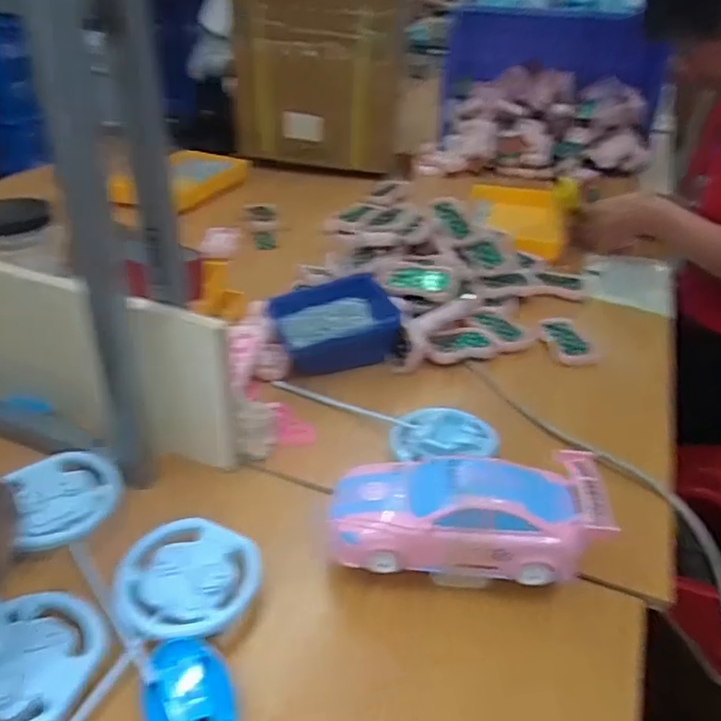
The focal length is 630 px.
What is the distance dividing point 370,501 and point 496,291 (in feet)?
1.493

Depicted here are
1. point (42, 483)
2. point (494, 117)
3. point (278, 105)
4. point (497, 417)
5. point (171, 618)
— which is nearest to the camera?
point (171, 618)

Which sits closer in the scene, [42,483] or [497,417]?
[42,483]

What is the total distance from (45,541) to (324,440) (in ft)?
0.946

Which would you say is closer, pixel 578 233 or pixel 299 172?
pixel 578 233

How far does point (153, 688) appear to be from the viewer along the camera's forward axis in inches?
15.86

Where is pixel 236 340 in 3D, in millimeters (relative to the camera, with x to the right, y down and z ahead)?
(-136, -22, 699)

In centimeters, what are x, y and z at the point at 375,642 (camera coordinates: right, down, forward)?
(1.1, 20.6, 46.1)

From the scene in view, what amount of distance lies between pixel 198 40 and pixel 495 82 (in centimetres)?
106.8

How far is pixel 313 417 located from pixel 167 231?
26.3 cm

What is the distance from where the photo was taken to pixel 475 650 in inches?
17.93

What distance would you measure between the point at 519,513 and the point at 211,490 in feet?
0.874

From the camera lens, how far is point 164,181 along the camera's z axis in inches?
19.40

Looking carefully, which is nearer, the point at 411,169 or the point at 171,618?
the point at 171,618

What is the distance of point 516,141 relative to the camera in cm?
132.8

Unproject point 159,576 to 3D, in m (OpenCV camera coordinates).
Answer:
(-0.150, 0.161, 0.470)

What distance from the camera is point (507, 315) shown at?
2.678ft

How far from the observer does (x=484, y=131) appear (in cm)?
135.3

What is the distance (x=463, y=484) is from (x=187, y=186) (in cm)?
87.2

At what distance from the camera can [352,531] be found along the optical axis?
1.581 feet

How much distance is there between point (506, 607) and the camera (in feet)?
1.573

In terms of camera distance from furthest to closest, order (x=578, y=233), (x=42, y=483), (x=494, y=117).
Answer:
(x=494, y=117)
(x=578, y=233)
(x=42, y=483)

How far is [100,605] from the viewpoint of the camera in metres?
0.448
